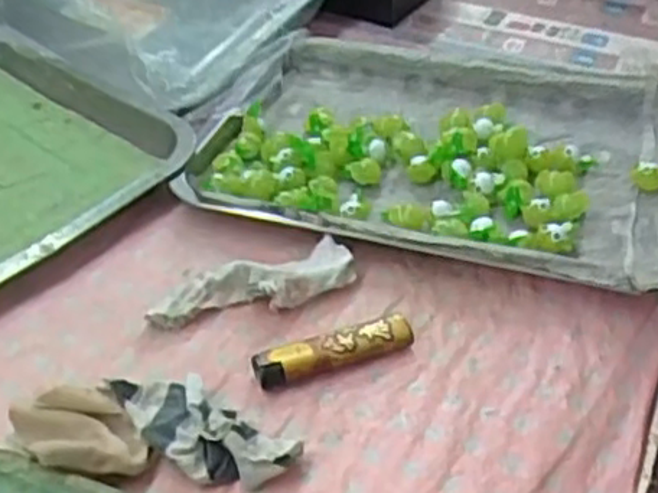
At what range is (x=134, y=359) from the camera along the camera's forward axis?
44.5 centimetres

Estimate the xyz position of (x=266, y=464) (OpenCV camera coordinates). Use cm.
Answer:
(-2.7, 9.4, 38.1)

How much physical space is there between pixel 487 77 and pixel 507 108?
3.7 cm

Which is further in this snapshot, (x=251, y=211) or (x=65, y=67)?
(x=65, y=67)

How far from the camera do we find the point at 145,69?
603mm

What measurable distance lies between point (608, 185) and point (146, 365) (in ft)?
0.95

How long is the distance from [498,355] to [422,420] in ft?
0.18

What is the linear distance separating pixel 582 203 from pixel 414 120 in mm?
136

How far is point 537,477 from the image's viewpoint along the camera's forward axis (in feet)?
1.27

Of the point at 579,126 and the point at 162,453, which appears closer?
the point at 162,453

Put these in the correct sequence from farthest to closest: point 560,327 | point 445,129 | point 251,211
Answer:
point 445,129 → point 251,211 → point 560,327

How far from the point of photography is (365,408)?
42.2cm

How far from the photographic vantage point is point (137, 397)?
16.03 inches

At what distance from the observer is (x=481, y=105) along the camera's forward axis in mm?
575

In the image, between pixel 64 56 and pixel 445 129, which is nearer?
pixel 445 129

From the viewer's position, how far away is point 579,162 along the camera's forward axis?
1.756 feet

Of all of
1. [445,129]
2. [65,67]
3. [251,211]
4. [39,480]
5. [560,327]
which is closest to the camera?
[39,480]

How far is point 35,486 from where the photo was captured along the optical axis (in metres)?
0.37

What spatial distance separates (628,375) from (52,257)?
31.0 centimetres

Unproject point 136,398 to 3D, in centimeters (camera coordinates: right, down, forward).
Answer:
(-8.8, 7.0, 40.7)

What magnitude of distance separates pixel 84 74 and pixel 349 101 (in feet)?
0.61

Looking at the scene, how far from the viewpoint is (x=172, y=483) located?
0.38 m

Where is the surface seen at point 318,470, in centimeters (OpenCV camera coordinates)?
(-0.5, 10.0, 39.3)
